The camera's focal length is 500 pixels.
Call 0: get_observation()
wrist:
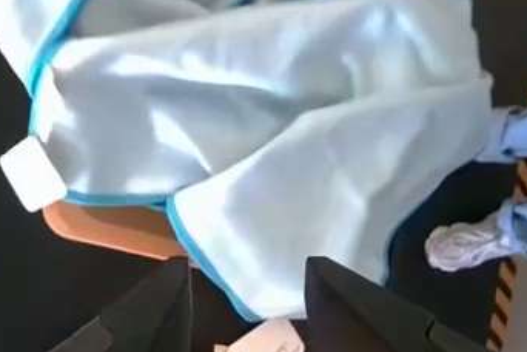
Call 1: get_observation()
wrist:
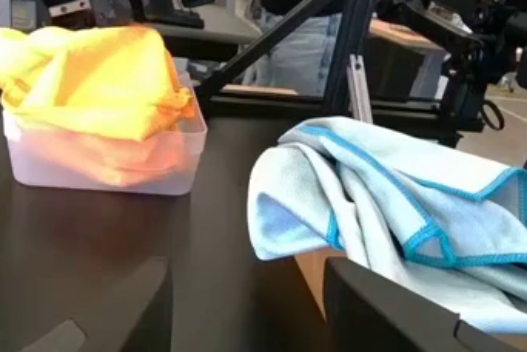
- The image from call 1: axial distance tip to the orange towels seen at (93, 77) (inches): 14.2
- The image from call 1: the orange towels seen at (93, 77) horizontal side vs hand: left
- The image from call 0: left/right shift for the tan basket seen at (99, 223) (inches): left: 2.9
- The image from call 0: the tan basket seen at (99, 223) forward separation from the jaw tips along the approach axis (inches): 6.9
